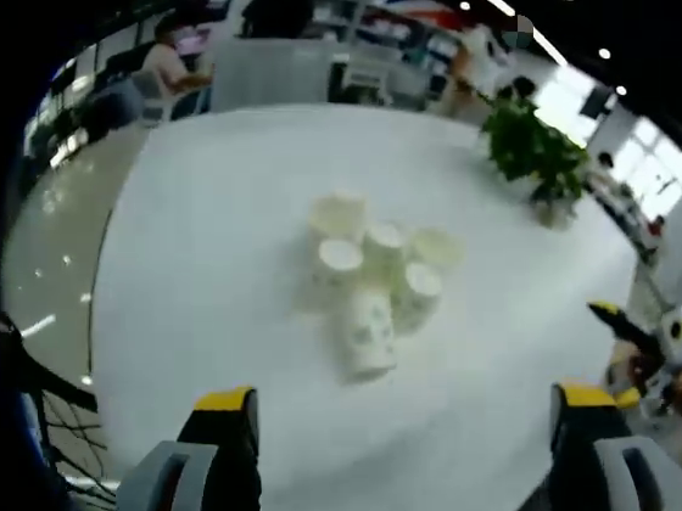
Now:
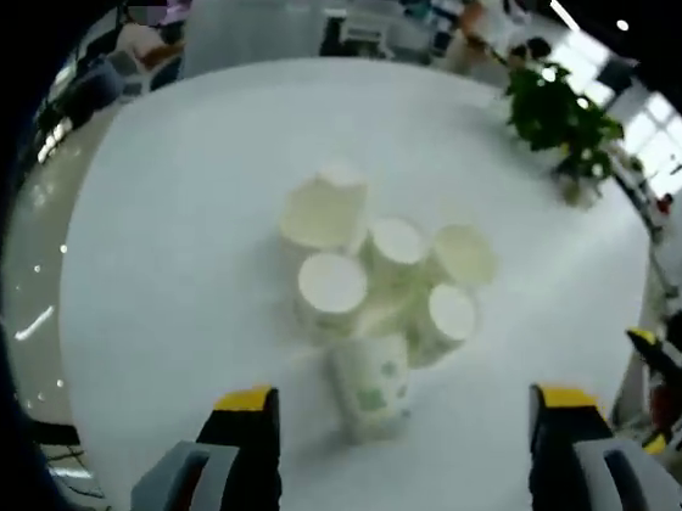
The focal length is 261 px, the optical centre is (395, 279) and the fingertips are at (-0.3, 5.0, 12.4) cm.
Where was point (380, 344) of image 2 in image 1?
[371, 297]
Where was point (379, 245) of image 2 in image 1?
[373, 236]
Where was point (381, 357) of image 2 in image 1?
[371, 305]
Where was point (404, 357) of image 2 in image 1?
[388, 309]
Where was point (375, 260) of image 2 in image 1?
[370, 247]
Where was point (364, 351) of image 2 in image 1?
[357, 300]
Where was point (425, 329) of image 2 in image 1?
[403, 294]
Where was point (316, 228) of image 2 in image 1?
[330, 222]
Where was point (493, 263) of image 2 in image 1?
[460, 253]
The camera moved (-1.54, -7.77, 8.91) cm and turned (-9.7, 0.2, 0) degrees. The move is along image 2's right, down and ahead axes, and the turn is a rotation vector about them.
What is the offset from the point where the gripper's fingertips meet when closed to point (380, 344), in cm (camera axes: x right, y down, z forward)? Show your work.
In image 1: (371, 297)
Lens distortion: small
Corrected for the turn = (371, 297) rotated by (9.7, -0.2, 0) degrees = (370, 253)
Parallax in y = 253 − 344 = -91 px
Pixels from centre = 253 − 279 = -26 px
Depth = (focal length × move down − pixels from centre × move ahead) ÷ parallax = (261 × (-7.77) − (-26) × 8.91) ÷ (-91) = (-2027.97 − (-231.66)) ÷ (-91) = -1796.31 ÷ (-91) = 19.7 cm
Right of the camera ≈ -1.2 cm
Down from the camera ≈ 5.1 cm
From the fingertips = (right, down, depth) − fingertips = (-1.2, 5.1, 19.7) − (-0.3, 5.0, 12.4) = (-0.9, 0.1, 7.3) cm
Between the fingers? no
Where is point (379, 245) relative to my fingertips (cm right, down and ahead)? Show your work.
In image 1: (373, 236)
Lens distortion: small
Corrected for the turn = (373, 236) rotated by (9.7, -0.2, 0) degrees = (371, 189)
Parallax in y = 189 − 245 = -56 px
Pixels from centre = 189 − 279 = -90 px
Depth = (focal length × move down − pixels from centre × move ahead) ÷ parallax = (261 × (-7.77) − (-90) × 8.91) ÷ (-56) = (-2027.97 − (-801.9)) ÷ (-56) = -1226.07 ÷ (-56) = 21.9 cm
Right of the camera = (x − centre x) × depth ÷ focal length = (379 − 395) × 21.9 ÷ 261 = -1.3 cm
Down from the camera = (y − centre y) × depth ÷ focal length = (245 − 279) × 21.9 ÷ 261 = -2.9 cm
From the fingertips = (right, down, depth) − fingertips = (-1.3, -2.9, 21.9) − (-0.3, 5.0, 12.4) = (-1.0, -7.9, 9.5) cm
Between the fingers? no
